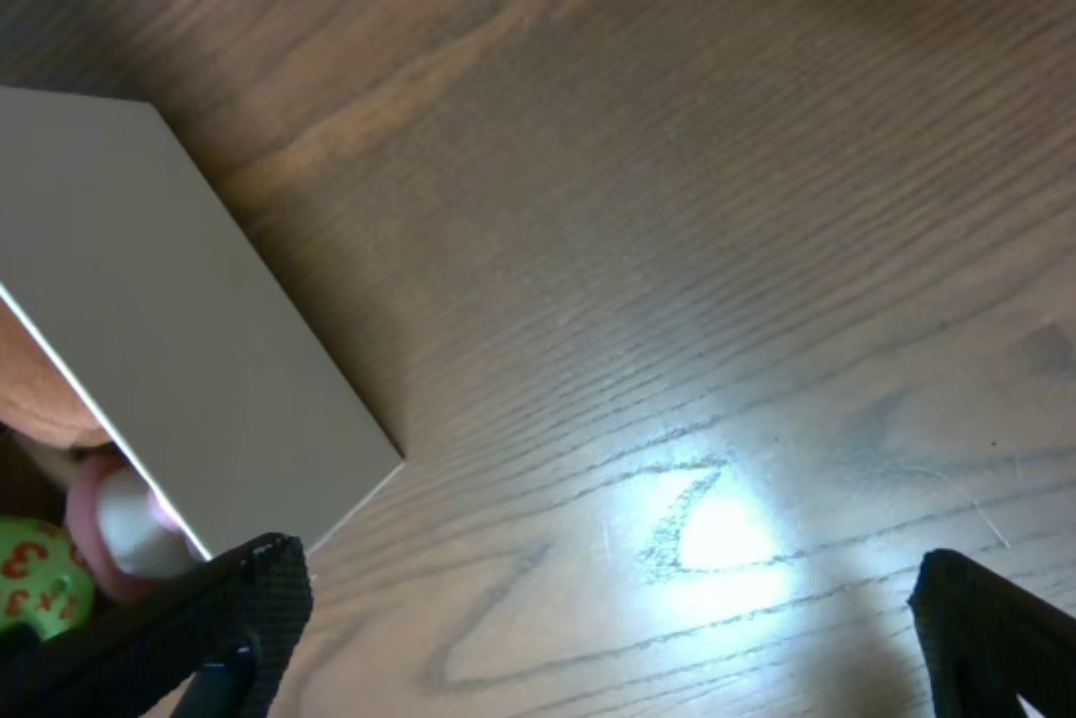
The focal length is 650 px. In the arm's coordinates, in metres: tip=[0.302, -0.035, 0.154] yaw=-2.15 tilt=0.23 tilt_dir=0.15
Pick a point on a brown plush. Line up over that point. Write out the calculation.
Brown plush: pixel (24, 395)
Where the gripper would land: (674, 338)
Error right in the image: about -0.216 m
Error up in the image: about -0.012 m
Image right, in the arm's axes = (cos(yaw), sin(yaw)) = (cos(-2.15), sin(-2.15)) = (-0.547, -0.837)
Image up, in the arm's axes = (-sin(yaw), cos(yaw)) = (0.837, -0.547)
Move = error right * image right + error up * image up = -0.216 * (-0.547, -0.837) + (-0.012) * (0.837, -0.547) = (0.108, 0.187) m
New position = tip + move = (0.302, -0.035) + (0.108, 0.187) = (0.410, 0.152) m
Length of the move = sqrt(0.108^2 + 0.187^2) = 0.216 m
Already lined up (within 0.02 m)? 0.216 >= 0.02, so no
